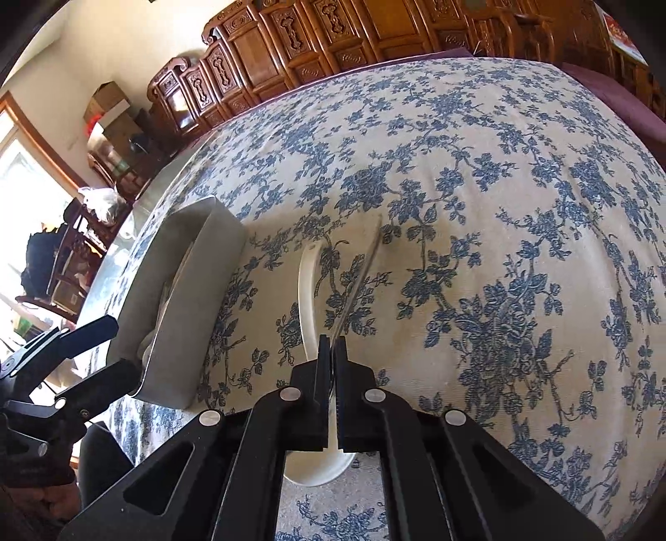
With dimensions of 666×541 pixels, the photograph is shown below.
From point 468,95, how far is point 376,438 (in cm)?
39.8

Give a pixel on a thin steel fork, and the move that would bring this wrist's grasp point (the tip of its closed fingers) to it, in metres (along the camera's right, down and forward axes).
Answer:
[358,278], offset (0.017, -0.038, 0.049)

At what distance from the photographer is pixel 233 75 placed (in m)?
1.009

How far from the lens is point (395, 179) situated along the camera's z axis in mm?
213

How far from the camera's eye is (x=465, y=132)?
0.695 ft

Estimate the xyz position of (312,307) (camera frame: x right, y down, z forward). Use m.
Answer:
(-0.012, 0.017, 0.162)

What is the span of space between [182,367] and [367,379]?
16.2 cm

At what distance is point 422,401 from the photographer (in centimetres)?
12.2

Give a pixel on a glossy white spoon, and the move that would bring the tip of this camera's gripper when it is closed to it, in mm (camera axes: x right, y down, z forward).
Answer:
(302, 292), offset (-20, -29, 38)

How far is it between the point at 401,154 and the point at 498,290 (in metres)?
0.168

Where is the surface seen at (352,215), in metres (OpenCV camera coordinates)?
(0.017, -0.055, 0.210)

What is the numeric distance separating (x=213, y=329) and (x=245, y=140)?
1.362 feet

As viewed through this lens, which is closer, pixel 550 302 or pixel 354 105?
pixel 550 302

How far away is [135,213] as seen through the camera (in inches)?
25.65

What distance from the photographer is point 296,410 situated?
7.4 cm

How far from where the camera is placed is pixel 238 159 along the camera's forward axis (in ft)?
1.327

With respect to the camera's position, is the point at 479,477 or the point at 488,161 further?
the point at 488,161

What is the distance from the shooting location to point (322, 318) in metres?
0.174

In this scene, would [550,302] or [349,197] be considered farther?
[349,197]
